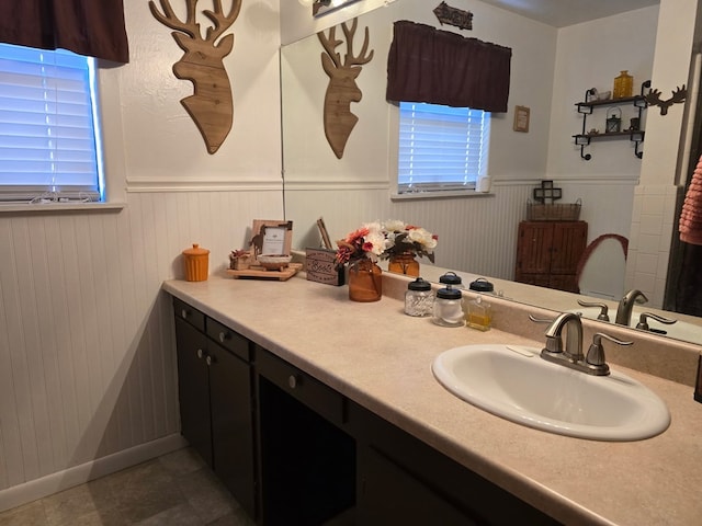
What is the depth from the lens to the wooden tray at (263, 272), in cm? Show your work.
Edge pixels: (228, 275), (301, 269)
True size across the line of sight ≈ 34.1 cm
Size in the image = √((301 − 228)² + (275 − 269)²) = 73 px
Focal length ≈ 460 px
Distance from the camera = focal length × true size ÷ size in the image = 460 × 34.1 ÷ 73 = 214.9 cm
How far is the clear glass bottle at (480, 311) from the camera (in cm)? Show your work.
Edge pixels: (479, 296), (479, 330)
True size across the line of sight ≈ 10.7 cm
Size in the image = 330 − 296 = 34 px
Distance from the camera = focal length × true size ÷ size in the image = 460 × 10.7 ÷ 34 = 144.8 cm
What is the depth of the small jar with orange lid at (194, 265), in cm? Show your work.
Edge pixels: (196, 243), (196, 282)
True size across the line of sight ≈ 17.3 cm
Size in the image = 282 − 243 = 39 px
Distance from the camera = focal length × true size ÷ size in the image = 460 × 17.3 ÷ 39 = 204.1 cm
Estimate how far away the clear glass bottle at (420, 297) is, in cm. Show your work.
Edge pixels: (418, 277), (418, 317)
True size across the line of sight ≈ 13.6 cm
Size in the image = 317 − 277 = 40 px
Distance from the camera = focal length × true size ÷ size in the image = 460 × 13.6 ÷ 40 = 156.4 cm
